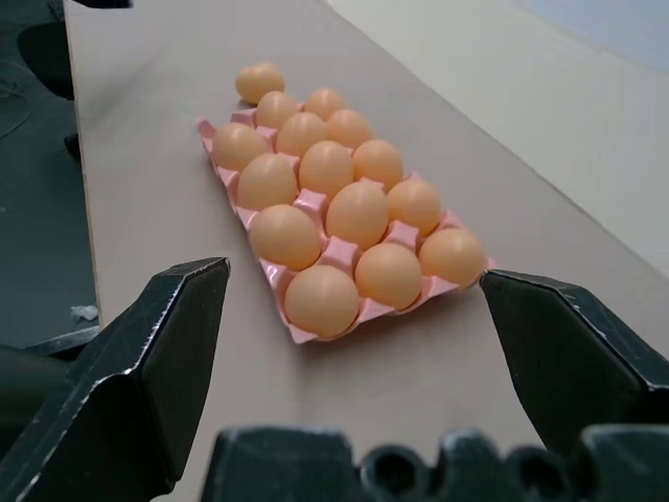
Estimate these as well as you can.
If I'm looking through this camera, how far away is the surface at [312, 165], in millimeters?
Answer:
Roughly 294 mm
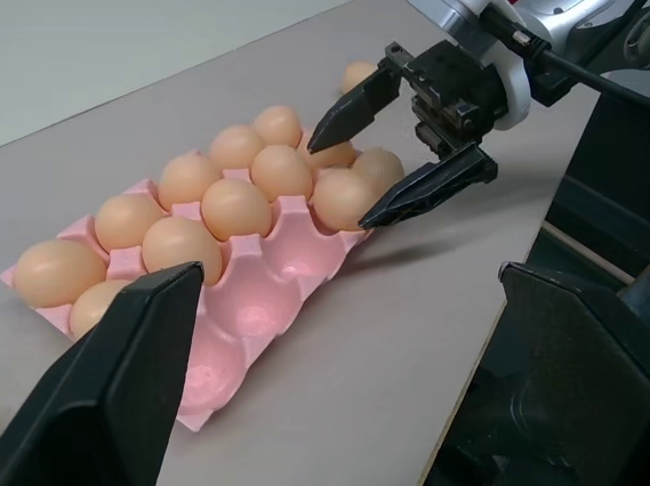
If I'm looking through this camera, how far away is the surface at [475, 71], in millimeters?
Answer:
Roughly 255 mm
